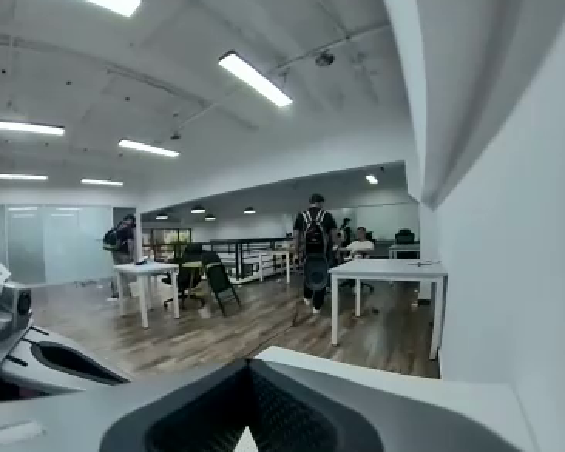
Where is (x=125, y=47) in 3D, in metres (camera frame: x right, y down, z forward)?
(-1.820, -2.256, 2.111)

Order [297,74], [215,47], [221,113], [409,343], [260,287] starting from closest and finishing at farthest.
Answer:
[409,343], [215,47], [297,74], [221,113], [260,287]

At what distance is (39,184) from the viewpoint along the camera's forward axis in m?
3.940

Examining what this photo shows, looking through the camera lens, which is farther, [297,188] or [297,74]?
[297,188]

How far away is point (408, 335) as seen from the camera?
2.233 metres

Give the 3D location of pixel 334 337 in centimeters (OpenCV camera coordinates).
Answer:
(53.5, 109.4, 217.6)

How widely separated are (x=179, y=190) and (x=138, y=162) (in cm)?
161.3

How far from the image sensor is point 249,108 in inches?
153.86

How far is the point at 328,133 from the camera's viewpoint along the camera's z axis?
3.905m

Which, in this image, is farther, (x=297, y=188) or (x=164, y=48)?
(x=297, y=188)

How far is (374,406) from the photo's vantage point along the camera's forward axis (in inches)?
2.09

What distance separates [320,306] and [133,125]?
15.510 ft

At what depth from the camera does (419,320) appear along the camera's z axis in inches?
102.67

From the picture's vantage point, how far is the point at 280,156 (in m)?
4.282

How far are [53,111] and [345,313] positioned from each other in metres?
5.792

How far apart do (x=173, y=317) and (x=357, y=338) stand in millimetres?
2448

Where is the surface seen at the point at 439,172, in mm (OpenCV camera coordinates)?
(1121, -394, 1538)

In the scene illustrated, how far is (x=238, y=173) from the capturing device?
183.58 inches

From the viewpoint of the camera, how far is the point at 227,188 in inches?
188.13

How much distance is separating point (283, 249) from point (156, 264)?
274.0cm

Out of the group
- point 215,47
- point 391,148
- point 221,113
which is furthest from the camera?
point 221,113

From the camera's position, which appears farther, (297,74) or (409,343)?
(297,74)

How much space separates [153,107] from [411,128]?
4195 millimetres
